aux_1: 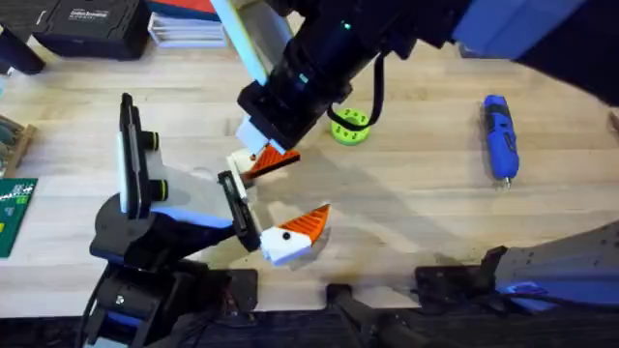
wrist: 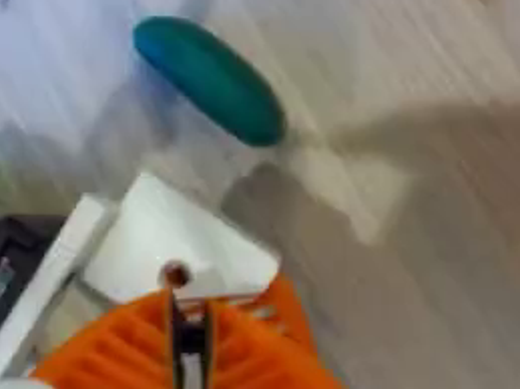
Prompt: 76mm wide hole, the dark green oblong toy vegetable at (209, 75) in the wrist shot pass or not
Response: Yes.

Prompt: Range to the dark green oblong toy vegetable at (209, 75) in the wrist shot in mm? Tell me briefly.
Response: Somewhere near 356mm.

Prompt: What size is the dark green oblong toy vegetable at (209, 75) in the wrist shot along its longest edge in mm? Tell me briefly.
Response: around 91mm

